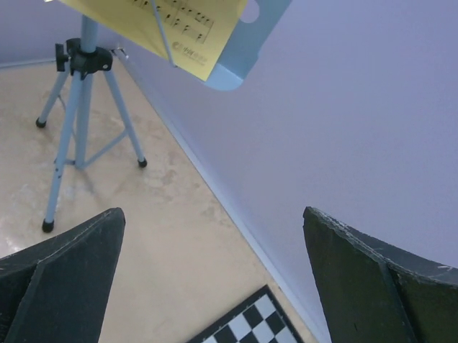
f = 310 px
Q: How much do the fingers need to go left or right to get in line with the black clamp?
A: 164mm left
Q: How much reach is still needed along the approach axis to get level with the black clamp?
A: 303mm
